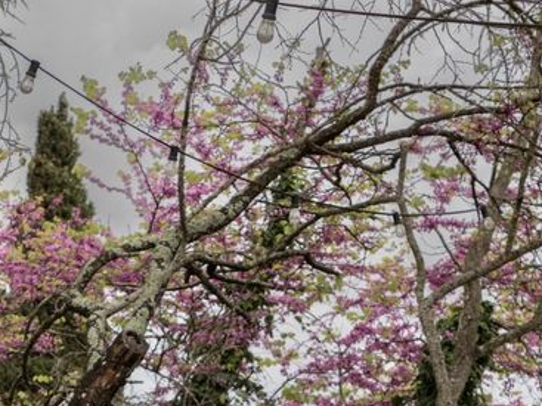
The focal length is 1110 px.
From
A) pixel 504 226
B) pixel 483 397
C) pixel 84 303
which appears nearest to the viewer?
pixel 84 303

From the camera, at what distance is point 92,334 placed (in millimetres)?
6415

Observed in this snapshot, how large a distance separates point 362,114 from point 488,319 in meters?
3.41

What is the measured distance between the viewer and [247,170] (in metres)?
7.73

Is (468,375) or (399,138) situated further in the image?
(468,375)

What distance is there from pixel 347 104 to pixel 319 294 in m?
3.85

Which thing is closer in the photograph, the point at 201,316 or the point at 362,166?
the point at 362,166

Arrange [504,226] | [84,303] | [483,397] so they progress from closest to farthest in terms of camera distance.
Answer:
[84,303] → [504,226] → [483,397]

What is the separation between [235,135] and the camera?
37.7 ft

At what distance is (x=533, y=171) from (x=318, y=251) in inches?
132

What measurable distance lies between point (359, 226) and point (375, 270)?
730 mm

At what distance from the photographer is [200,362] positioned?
8835 mm

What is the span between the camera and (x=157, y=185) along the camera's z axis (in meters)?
11.6

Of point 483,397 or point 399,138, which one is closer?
point 399,138

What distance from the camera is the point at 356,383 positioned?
11.3 metres

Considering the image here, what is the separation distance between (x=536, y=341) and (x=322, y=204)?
4521mm

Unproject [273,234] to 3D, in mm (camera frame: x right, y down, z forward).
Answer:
(28, 301, 10771)

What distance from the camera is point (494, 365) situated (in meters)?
10.6

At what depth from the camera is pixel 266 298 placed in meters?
11.0

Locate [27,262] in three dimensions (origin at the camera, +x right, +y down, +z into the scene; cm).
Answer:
(-256, 62, 1155)

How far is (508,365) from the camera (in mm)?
10423

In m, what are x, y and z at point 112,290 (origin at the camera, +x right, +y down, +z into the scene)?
(-1.58, 0.87, 11.00)

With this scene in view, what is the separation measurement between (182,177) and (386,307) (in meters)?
5.53
